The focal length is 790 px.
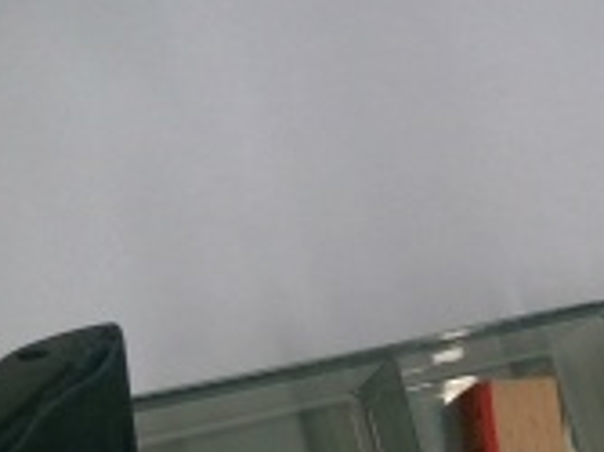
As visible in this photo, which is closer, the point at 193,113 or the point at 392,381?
the point at 392,381

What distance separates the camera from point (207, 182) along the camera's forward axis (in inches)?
9.32

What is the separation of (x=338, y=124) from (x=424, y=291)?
60 millimetres

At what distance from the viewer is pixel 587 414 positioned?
22.1 centimetres

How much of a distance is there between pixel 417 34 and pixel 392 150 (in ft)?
0.155

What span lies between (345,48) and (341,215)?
0.198 feet

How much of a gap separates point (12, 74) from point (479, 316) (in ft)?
0.494

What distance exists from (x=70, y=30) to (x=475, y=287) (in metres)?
0.142

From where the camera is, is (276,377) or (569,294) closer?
(276,377)

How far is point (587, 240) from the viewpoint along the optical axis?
248mm

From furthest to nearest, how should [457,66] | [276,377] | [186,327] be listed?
1. [457,66]
2. [186,327]
3. [276,377]

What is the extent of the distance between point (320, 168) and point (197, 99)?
0.137 ft

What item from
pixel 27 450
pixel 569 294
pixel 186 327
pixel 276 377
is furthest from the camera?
pixel 569 294

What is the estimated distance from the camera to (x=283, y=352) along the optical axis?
0.717 feet

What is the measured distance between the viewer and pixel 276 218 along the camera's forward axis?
23.5cm

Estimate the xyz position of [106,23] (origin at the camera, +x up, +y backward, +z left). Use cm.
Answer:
(6.0, -25.4, 5.7)

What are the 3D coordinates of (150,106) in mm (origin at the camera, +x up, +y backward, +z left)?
(34, -244, 43)

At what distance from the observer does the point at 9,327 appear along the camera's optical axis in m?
0.212

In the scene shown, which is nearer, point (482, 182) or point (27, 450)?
point (27, 450)

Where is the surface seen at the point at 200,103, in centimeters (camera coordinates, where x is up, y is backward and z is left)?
(3.6, -24.8, 2.9)

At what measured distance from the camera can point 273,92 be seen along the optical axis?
0.830ft

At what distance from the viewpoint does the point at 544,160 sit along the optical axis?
0.259 metres

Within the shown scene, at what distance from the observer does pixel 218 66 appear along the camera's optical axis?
10.00 inches
